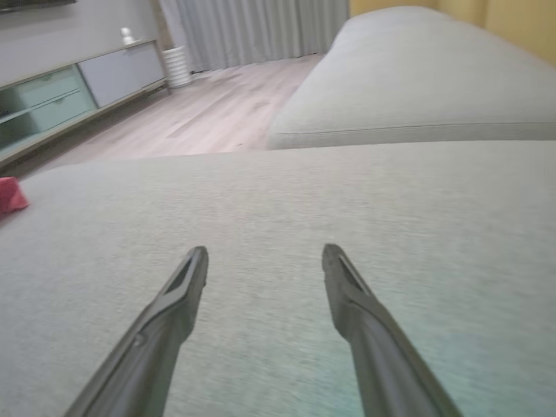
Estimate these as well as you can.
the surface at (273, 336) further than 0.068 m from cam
Yes.
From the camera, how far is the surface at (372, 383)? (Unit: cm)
Estimated at 6.2 cm.
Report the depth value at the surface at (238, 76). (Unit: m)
It's about 3.106 m away.
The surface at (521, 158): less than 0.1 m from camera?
No.
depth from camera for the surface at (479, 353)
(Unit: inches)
Maybe 4.9 in.
